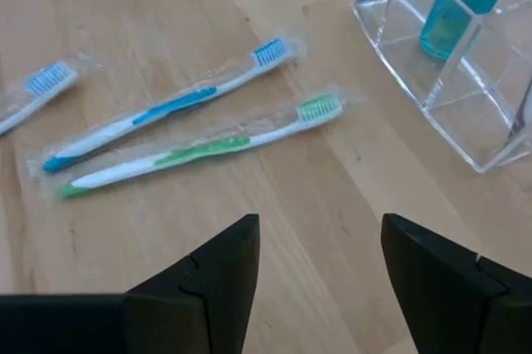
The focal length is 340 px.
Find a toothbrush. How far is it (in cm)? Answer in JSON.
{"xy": [320, 110], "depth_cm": 22.2}
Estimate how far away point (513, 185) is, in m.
0.212
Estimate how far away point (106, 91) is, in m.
0.240
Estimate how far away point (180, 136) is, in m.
0.223
